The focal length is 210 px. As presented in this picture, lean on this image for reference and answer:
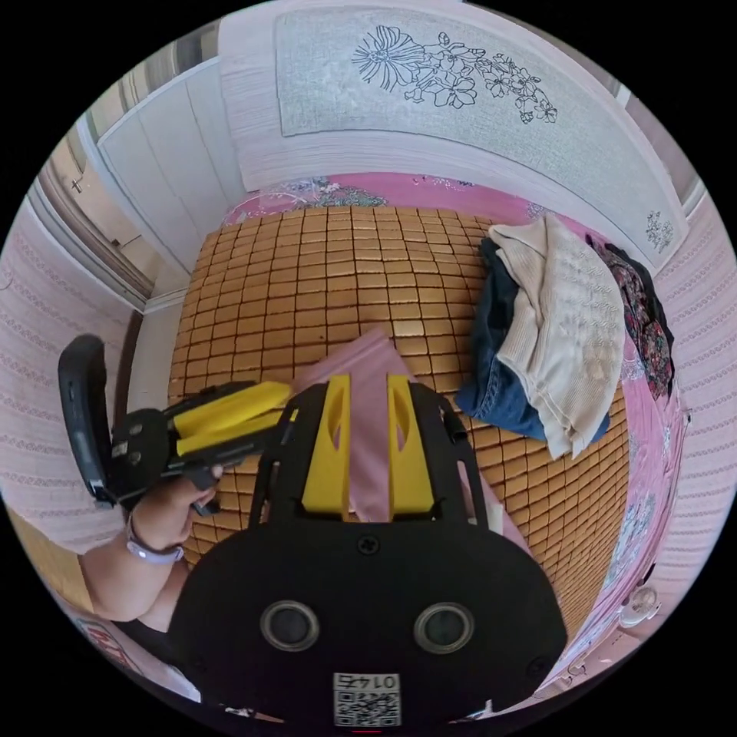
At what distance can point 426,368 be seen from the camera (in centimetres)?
24.8

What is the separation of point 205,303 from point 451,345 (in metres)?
0.360

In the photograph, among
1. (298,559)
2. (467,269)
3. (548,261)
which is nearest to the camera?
(298,559)

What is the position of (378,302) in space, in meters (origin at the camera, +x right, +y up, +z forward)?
(0.011, 0.094, 0.268)

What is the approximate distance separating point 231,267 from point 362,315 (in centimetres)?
23.5

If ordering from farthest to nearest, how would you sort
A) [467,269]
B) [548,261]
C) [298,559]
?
1. [467,269]
2. [548,261]
3. [298,559]

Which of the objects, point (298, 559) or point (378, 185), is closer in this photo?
point (298, 559)

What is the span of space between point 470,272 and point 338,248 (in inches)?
8.21

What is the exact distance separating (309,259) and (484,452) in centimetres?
35.3

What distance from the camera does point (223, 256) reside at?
0.285 m

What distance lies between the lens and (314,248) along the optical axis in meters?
0.290

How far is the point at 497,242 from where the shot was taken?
10.35 inches

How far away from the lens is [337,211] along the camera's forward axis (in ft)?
1.031

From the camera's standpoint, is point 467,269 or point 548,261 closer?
point 548,261

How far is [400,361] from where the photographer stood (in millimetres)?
243

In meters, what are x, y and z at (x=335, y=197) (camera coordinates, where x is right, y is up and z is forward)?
(-0.065, 0.336, 0.324)

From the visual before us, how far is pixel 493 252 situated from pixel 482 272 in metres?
0.038

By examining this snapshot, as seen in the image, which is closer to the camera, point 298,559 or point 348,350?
point 298,559

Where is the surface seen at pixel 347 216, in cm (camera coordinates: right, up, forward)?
(-4.0, 27.2, 31.1)

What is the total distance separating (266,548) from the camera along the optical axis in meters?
0.041

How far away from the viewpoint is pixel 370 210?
0.318 metres

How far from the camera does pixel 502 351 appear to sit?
0.648 ft

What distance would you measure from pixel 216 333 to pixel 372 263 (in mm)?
241
